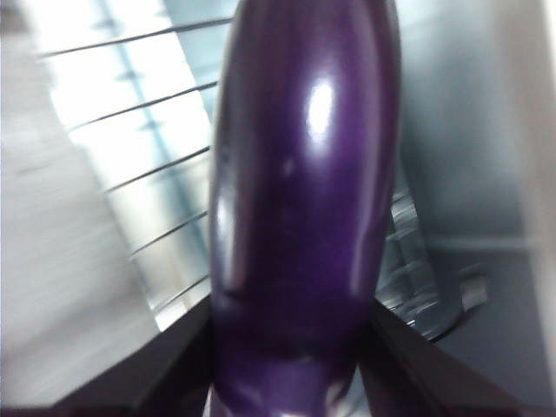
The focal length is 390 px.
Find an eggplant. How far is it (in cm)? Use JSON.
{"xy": [307, 108], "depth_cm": 6.9}
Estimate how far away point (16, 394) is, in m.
0.177
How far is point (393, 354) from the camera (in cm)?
8.1
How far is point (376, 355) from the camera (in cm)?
9.0
